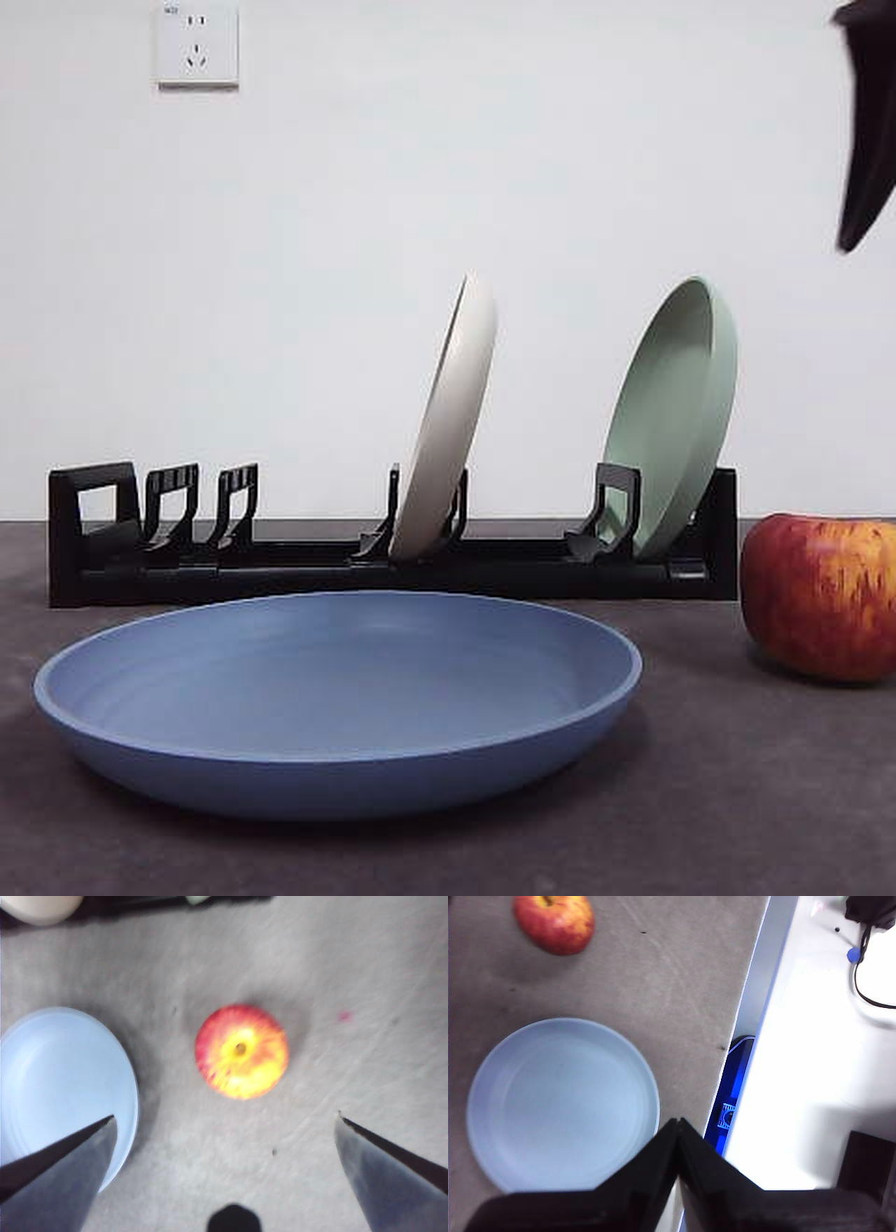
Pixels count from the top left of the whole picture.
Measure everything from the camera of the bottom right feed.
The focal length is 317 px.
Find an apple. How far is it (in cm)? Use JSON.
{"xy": [554, 922], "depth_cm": 32.1}
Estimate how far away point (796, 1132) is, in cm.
35.4
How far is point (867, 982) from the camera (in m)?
0.364
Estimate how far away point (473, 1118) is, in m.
0.333
